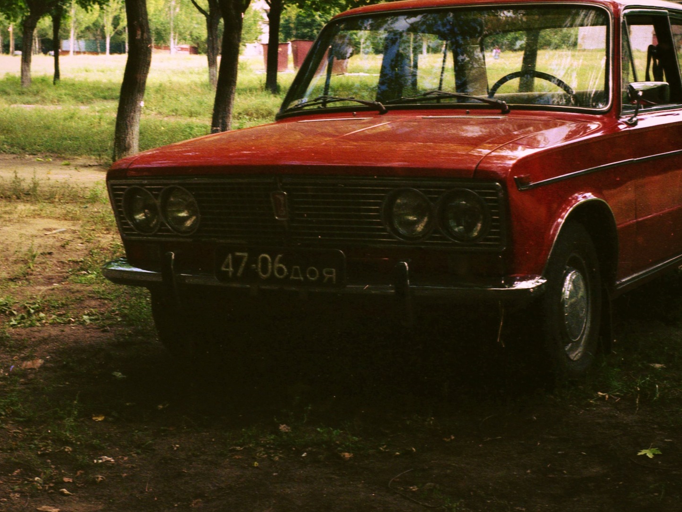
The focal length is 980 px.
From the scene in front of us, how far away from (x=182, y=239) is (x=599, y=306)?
1927 millimetres

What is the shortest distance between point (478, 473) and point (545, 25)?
95.5 inches

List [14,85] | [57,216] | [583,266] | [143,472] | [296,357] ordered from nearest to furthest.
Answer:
[143,472] < [583,266] < [296,357] < [57,216] < [14,85]

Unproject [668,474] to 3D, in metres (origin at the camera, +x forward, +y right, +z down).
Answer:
(3.43, 1.16, 0.77)

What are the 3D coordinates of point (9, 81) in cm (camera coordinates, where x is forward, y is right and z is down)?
(3710, -1239, -650)

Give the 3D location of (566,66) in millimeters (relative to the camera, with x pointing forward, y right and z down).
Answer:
(4773, 1106, -930)

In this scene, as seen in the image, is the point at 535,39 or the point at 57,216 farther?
the point at 57,216

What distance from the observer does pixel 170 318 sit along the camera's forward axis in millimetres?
4864

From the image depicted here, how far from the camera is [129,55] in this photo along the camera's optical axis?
1327cm

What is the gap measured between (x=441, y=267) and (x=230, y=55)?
35.9ft

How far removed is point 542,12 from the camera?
16.1ft

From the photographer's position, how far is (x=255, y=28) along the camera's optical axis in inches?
2914

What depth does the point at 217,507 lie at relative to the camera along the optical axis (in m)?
3.28

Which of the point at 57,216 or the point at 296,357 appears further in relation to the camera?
the point at 57,216

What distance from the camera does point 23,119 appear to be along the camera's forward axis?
21166mm

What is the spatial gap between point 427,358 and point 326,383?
2.03ft

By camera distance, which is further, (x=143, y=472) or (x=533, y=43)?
(x=533, y=43)

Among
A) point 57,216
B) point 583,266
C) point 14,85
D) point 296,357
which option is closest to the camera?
point 583,266

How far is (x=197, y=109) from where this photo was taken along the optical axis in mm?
25093

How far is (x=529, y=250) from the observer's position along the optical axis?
3.78m

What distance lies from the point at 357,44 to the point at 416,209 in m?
1.85

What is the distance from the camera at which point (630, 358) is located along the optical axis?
4902mm

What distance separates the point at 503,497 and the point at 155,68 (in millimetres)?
56288
